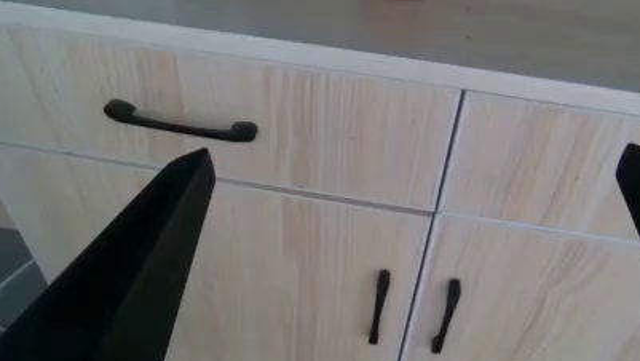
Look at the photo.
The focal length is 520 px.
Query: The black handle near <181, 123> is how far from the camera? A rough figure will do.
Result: 46 centimetres
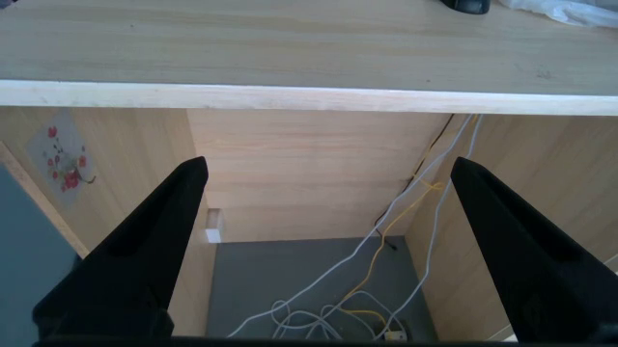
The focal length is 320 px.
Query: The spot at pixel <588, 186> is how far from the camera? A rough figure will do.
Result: 56 centimetres
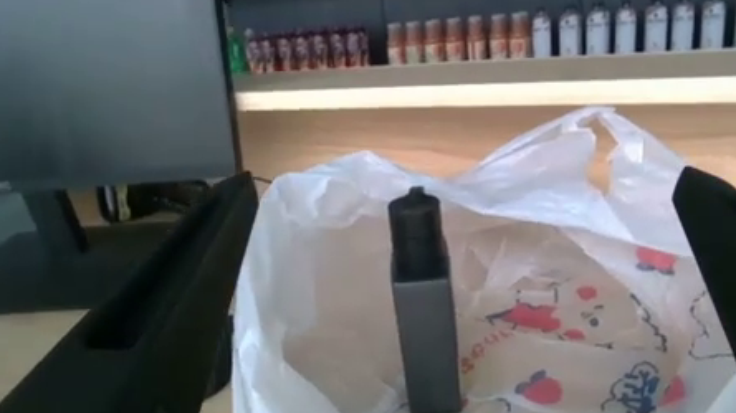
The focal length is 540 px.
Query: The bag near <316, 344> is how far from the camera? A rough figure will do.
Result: 39 centimetres
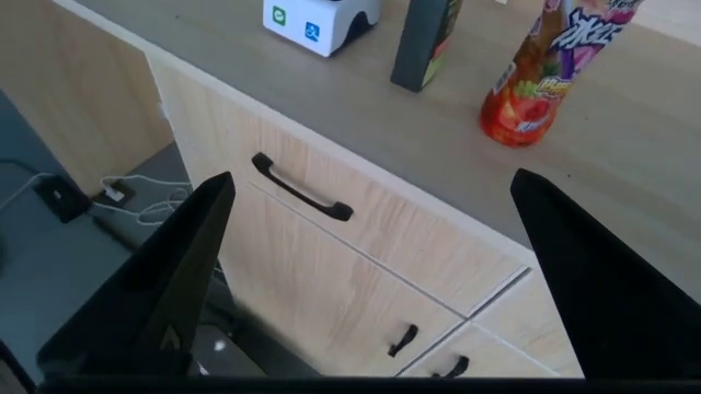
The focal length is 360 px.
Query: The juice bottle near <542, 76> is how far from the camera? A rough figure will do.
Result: 27 centimetres
